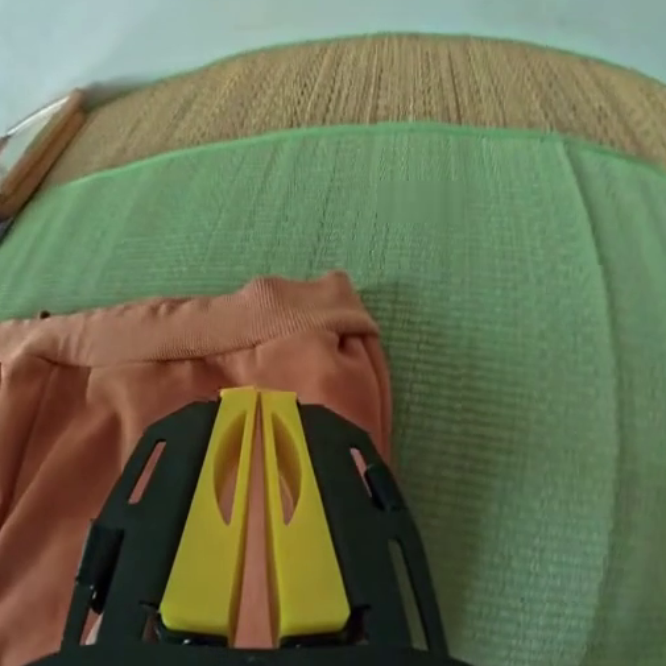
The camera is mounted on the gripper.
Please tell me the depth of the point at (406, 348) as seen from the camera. 0.27 m.
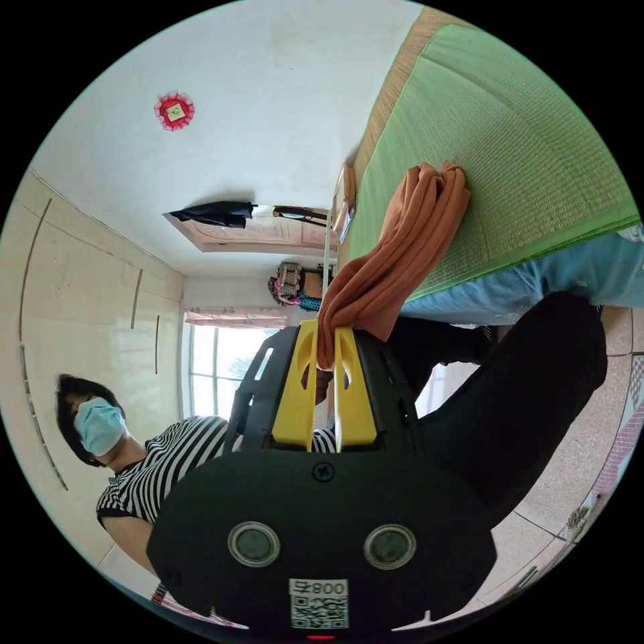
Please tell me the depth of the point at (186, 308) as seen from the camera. 3.17 m.
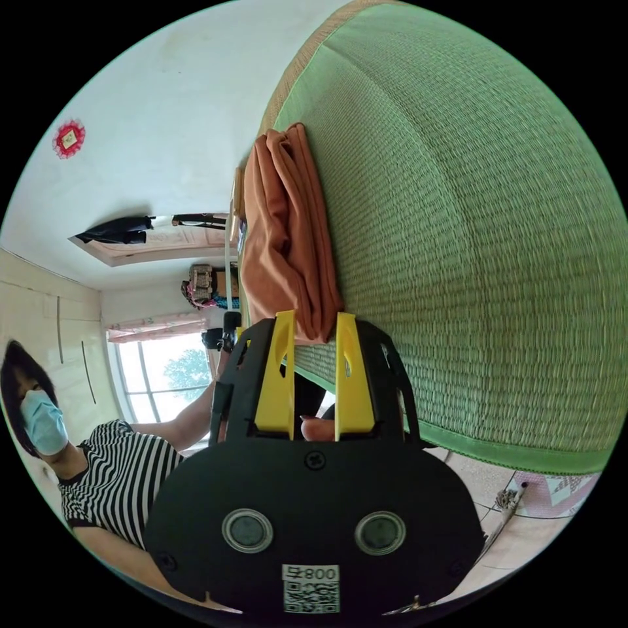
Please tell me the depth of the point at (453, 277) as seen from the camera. 0.10 m.
